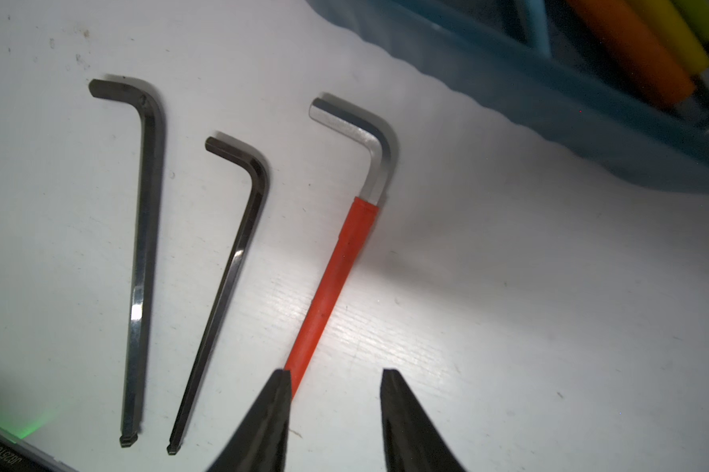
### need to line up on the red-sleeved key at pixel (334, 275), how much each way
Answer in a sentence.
The move is 0.1 inches right and 0.1 inches up.

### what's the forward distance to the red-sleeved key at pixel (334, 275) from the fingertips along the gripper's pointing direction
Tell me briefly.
Roughly 2.3 inches.

